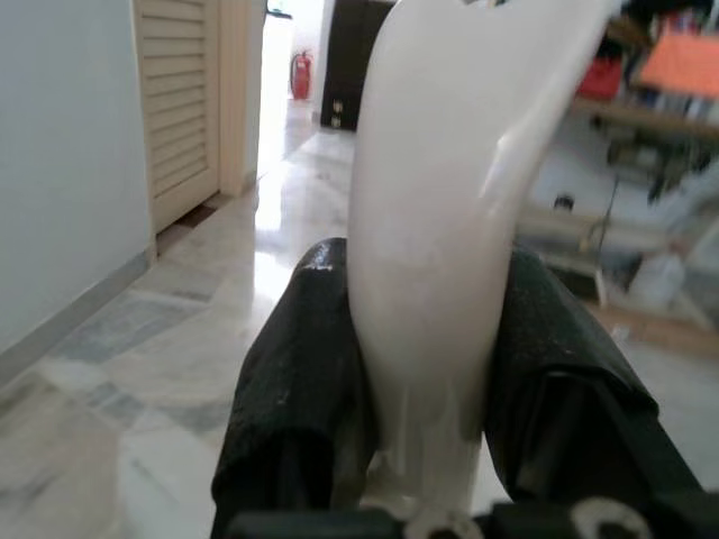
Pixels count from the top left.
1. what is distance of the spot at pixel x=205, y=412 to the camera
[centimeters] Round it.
101 centimeters
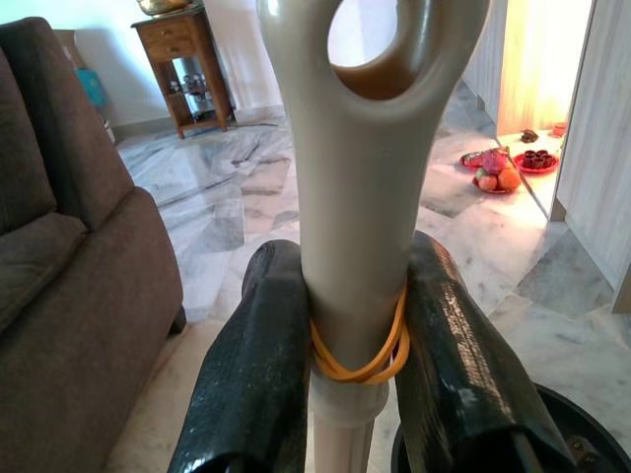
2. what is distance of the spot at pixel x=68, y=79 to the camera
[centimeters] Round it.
84 centimeters
